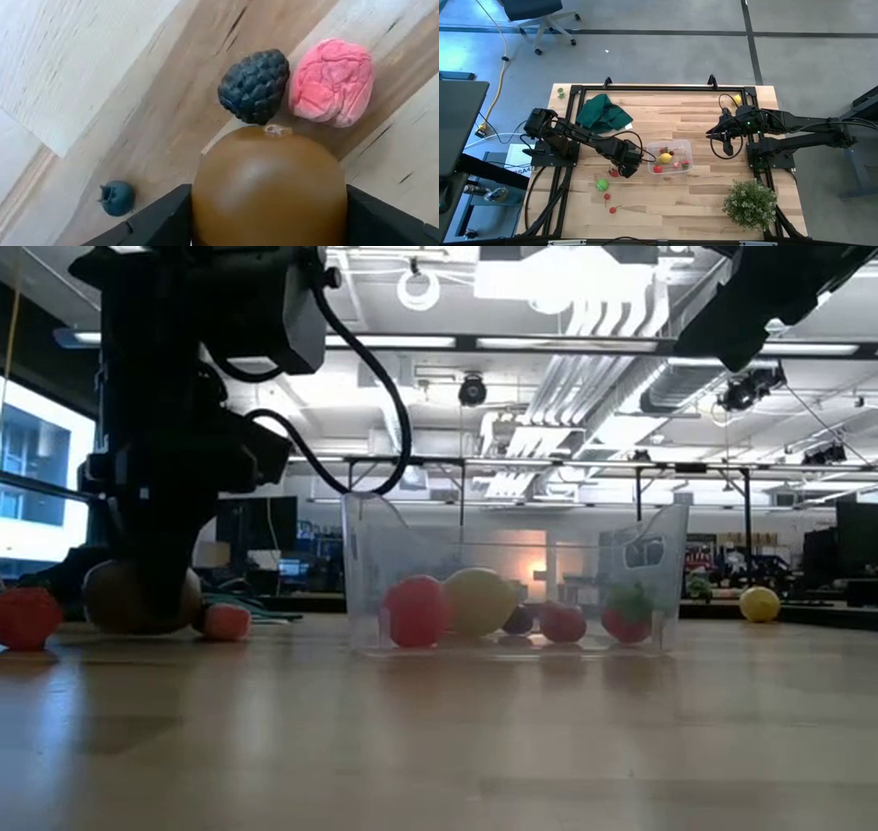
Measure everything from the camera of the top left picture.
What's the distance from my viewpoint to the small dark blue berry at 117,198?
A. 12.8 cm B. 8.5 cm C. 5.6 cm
A
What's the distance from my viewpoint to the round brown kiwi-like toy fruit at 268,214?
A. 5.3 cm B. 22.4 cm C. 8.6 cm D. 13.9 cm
C
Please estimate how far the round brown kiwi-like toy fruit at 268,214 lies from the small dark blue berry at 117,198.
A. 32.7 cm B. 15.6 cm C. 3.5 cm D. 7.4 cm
D
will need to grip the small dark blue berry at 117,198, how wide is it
1.5 cm
